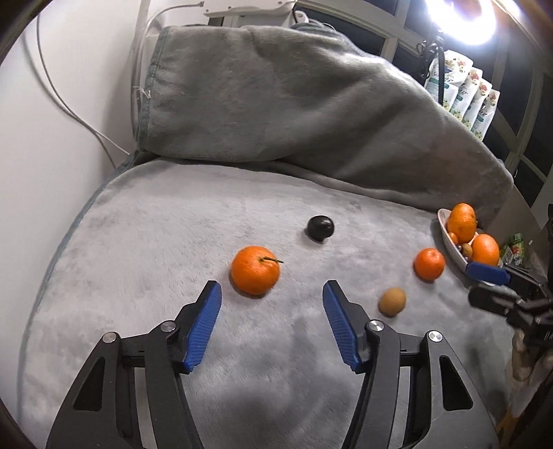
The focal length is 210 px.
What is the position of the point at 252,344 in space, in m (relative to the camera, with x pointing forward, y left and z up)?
(0.129, 0.014, -0.078)

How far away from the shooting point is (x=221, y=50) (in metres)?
0.18

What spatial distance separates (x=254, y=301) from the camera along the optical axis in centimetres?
15.4

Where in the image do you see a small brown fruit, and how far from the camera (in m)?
(392, 301), 0.160 m

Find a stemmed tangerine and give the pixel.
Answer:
(254, 269)

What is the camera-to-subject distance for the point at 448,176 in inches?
11.63

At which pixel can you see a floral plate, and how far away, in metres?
(449, 241), 0.234 metres

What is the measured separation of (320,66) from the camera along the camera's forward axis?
18.4 centimetres

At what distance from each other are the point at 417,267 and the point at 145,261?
0.934ft

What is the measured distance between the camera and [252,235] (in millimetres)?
200

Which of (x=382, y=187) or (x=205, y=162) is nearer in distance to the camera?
(x=205, y=162)

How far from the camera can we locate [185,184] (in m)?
0.23

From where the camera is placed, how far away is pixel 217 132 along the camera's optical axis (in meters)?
0.24

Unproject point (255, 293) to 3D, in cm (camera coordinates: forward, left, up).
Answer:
(15.2, 1.3, -4.7)

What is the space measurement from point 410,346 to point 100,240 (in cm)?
23.6

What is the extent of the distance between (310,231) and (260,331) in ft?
0.36

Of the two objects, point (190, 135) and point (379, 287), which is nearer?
point (379, 287)

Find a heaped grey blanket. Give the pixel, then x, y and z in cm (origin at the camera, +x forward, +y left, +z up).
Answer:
(294,96), at (21.8, -2.6, 15.9)

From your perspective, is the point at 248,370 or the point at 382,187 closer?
the point at 248,370

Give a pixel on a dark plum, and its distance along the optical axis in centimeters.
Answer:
(320, 227), 20.3 centimeters

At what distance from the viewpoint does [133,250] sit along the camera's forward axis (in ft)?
0.51

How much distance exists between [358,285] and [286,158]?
0.20 meters
